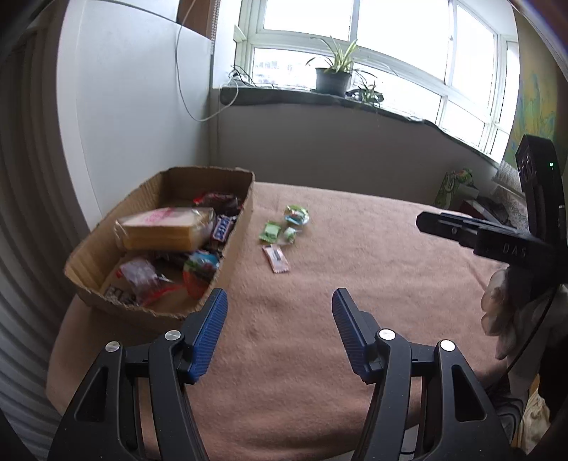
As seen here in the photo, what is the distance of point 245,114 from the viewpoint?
0.707 m

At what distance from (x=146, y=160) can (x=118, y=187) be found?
0.353ft

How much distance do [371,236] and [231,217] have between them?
21.8cm

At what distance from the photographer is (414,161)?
31.40 inches

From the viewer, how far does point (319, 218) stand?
358mm

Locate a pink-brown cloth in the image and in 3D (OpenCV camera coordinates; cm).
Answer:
[355, 284], at (9.2, 5.9, 25.2)

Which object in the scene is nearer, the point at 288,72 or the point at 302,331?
the point at 302,331

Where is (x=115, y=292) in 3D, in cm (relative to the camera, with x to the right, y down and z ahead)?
(-17.9, 6.2, 18.2)

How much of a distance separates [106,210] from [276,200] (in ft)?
0.975

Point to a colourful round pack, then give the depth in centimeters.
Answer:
[296,215], 32.6 centimeters

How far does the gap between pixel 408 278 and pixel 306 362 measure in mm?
191

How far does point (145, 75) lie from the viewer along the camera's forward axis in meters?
0.271

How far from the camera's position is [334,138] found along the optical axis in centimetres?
75.7

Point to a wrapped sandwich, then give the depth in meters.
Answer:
[167,231], 0.210 meters

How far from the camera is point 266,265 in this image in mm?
265

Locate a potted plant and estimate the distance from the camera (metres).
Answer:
(334,78), 0.659 metres

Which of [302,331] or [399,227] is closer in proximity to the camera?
[302,331]

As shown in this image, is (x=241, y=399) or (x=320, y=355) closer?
(x=241, y=399)

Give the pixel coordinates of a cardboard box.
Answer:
(241,227)

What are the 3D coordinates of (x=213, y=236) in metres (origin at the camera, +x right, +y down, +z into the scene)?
(-0.082, 0.001, 0.263)

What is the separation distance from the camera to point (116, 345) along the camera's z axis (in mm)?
59

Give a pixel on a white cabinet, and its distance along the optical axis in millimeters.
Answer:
[124, 106], 251 millimeters

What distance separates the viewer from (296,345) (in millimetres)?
185
